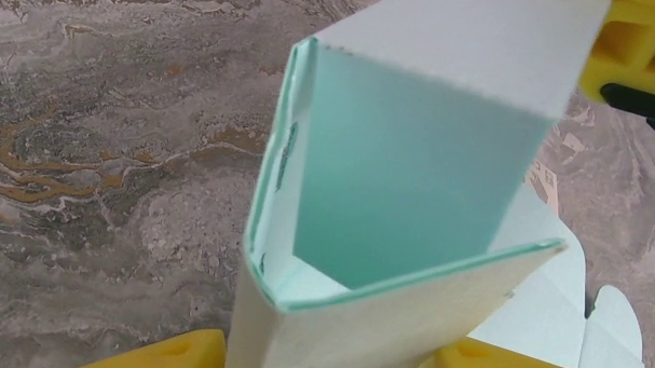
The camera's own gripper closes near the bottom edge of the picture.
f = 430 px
Prompt: What two moves in the plane perpendicular to the gripper's axis would put the TCP in line with the paper box seen at (396, 184)?
1: right: 0.012 metres and down: 0.043 metres
2: right: 0.012 metres and up: 0.043 metres
Response: 2: right: 0.012 metres and up: 0.043 metres

Prompt: Depth to the paper box seen at (396, 184), please.
1: 0.071 metres
2: 0.105 metres
Response: 1: 0.071 metres

